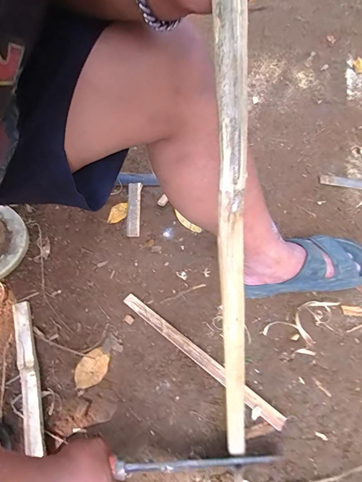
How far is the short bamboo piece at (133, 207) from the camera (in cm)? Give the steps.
Opposite edges: (135, 183), (132, 237)
True size ≈ 12.7 cm
Apparent size = √((135 - 132)² + (237 - 183)²) = 54 px
Focal length ≈ 310 px
Distance from the camera = focal length · true size / apparent size = 310 · 12.7 / 54 = 72.9 cm
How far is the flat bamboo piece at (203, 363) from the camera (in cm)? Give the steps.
Opposite edges: (126, 296), (283, 426)
True size ≈ 37.3 cm
Apparent size = √((283 - 126)² + (426 - 296)²) = 204 px
Distance from the camera = focal length · true size / apparent size = 310 · 37.3 / 204 = 56.7 cm
